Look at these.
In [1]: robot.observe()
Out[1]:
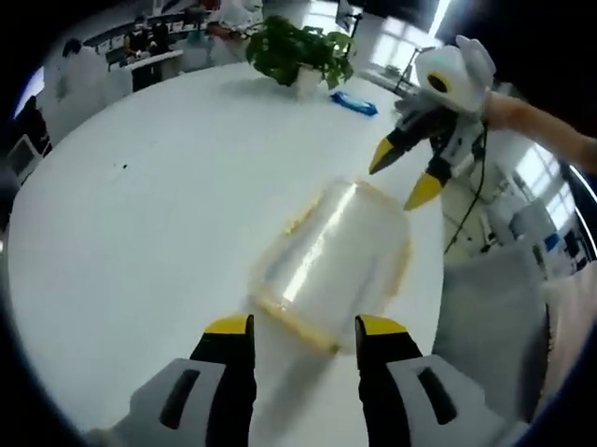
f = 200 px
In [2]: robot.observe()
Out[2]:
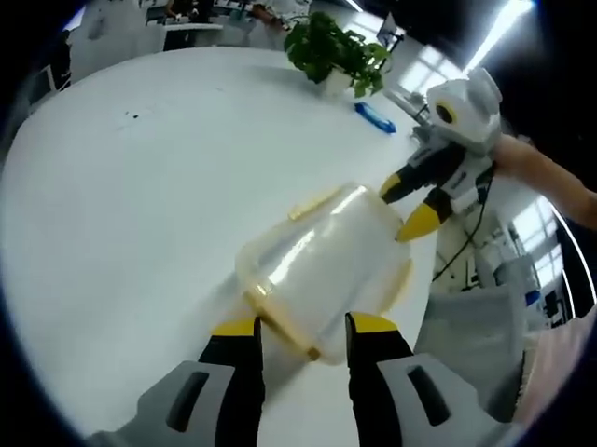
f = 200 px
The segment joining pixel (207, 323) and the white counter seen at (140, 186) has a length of 6.8 in.
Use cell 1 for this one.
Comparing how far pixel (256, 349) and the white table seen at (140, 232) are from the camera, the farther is the white table seen at (140, 232).
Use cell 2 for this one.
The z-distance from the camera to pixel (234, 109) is 12.7 in.
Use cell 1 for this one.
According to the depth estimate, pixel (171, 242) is 7.8 in from the camera.
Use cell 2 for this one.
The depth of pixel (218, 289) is 6.4 in.
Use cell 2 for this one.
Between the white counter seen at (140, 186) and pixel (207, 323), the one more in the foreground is pixel (207, 323).
